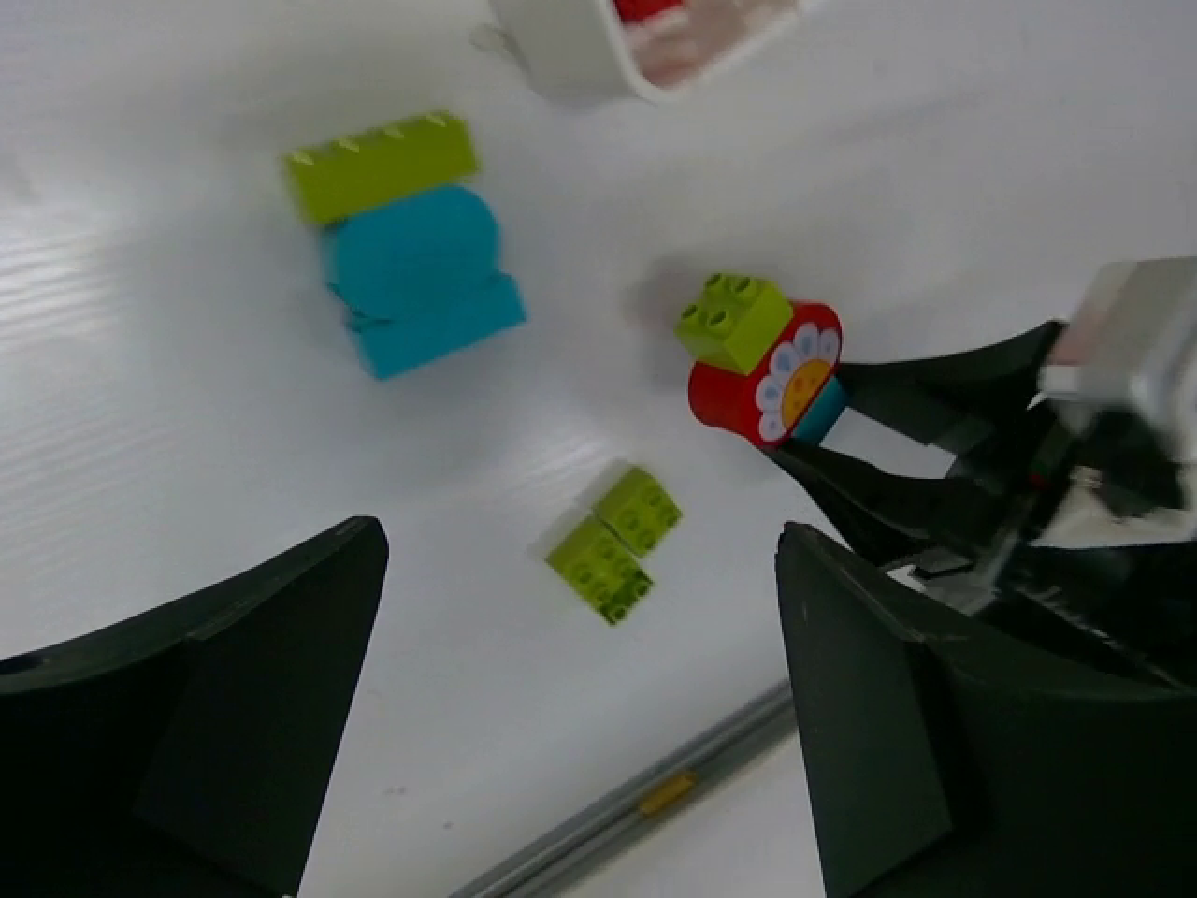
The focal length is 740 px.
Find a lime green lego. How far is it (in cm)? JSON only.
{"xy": [367, 169], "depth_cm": 24.5}
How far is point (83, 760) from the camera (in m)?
0.066
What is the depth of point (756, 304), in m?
0.272
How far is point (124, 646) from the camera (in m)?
0.082
